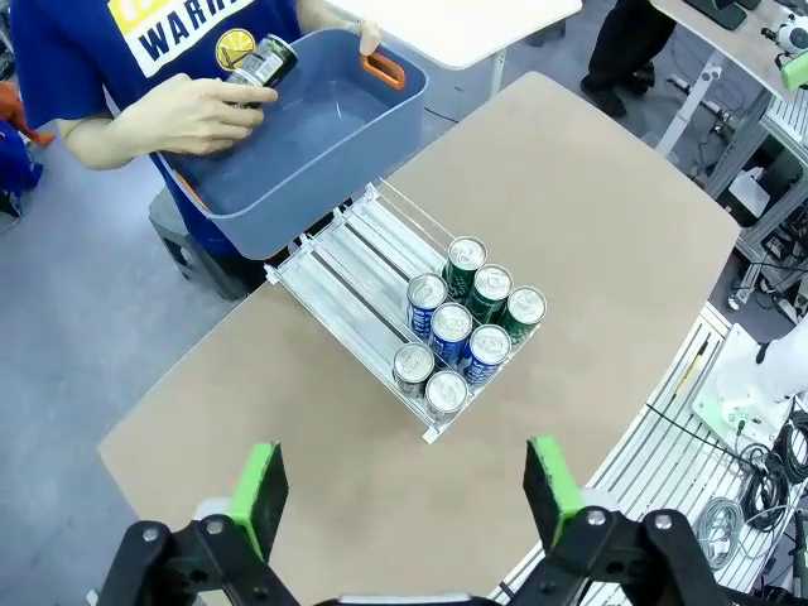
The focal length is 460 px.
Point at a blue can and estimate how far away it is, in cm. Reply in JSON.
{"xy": [486, 352], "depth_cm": 54.3}
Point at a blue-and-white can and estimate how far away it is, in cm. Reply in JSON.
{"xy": [427, 289], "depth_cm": 57.8}
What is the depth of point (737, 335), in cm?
82.4
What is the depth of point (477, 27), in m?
1.006
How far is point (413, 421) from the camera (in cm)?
65.6
